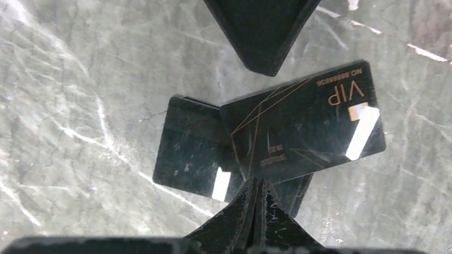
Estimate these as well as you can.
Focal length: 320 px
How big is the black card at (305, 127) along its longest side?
Around 8.7 cm long.
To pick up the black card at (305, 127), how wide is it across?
5.3 cm wide.
